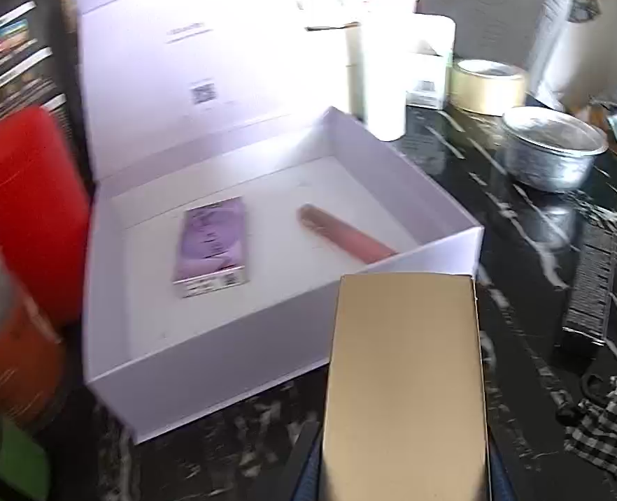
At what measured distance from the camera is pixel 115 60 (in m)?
0.371

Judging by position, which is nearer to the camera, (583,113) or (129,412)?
(129,412)

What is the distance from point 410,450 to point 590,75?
2.481m

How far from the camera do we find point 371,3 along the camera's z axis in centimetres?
49.1

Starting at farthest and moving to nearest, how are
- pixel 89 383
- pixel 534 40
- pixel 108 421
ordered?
pixel 534 40, pixel 108 421, pixel 89 383

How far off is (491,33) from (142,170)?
0.641 m

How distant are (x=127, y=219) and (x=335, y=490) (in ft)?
1.125

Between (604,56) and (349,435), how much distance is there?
2.516 m

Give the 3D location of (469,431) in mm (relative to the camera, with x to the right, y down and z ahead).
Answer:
(41, 47, 98)

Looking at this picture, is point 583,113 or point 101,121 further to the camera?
point 583,113

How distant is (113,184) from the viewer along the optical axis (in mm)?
352

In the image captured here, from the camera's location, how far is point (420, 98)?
0.501 meters

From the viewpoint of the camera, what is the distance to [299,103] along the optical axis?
38.2 centimetres

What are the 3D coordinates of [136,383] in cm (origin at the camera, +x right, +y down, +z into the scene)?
(-8.8, 6.1, 19.4)

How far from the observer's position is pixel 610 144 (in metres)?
1.490

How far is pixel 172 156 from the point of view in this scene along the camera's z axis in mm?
363

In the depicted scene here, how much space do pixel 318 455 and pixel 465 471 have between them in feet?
0.126

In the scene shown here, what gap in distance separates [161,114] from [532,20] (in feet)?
1.823

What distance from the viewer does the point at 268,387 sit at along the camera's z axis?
232 millimetres

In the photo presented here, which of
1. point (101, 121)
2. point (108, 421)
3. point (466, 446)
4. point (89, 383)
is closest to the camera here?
point (466, 446)

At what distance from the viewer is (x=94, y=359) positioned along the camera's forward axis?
0.197 metres

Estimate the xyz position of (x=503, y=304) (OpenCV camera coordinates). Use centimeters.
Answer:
(12.3, 3.2, 25.2)

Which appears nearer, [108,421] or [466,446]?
[466,446]
